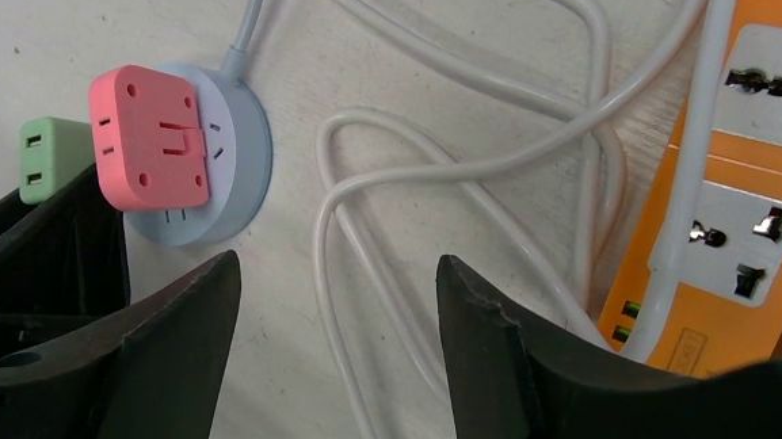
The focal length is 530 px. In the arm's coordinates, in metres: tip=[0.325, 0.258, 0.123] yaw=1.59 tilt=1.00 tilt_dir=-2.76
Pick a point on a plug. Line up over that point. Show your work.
Plug: at (56, 147)
Where the gripper would land: (458, 250)
Gap right in the picture ≈ -0.162 m
Gap up in the picture ≈ 0.046 m
Picture right, in the arm's axes = (cos(yaw), sin(yaw)) = (cos(1.59), sin(1.59)) = (-0.019, 1.000)
Picture up, in the arm's axes = (-sin(yaw), cos(yaw)) = (-1.000, -0.019)
Move = gap right × picture right + gap up × picture up = -0.162 × (-0.019, 1.000) + 0.046 × (-1.000, -0.019) = (-0.043, -0.163) m
Goal = tip + move = (0.325, 0.258) + (-0.043, -0.163) = (0.282, 0.095) m
Length of the move = √((-0.043)² + (-0.163)²) = 0.169 m
Lined up already (within 0.02 m)? 0.169 ≥ 0.02, so no
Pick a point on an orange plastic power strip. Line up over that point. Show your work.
Orange plastic power strip: at (733, 296)
Where the gripper would land: (458, 250)
Gap right in the picture ≈ 0.101 m
Gap up in the picture ≈ -0.010 m
Picture right, in the arm's axes = (cos(yaw), sin(yaw)) = (cos(1.59), sin(1.59)) = (-0.019, 1.000)
Picture up, in the arm's axes = (-sin(yaw), cos(yaw)) = (-1.000, -0.019)
Move = gap right × picture right + gap up × picture up = 0.101 × (-0.019, 1.000) + (-0.010) × (-1.000, -0.019) = (0.008, 0.101) m
Goal = tip + move = (0.325, 0.258) + (0.008, 0.101) = (0.333, 0.359) m
Length of the move = √(0.008² + 0.101²) = 0.101 m
Lined up already (within 0.02 m)? 0.101 ≥ 0.02, so no
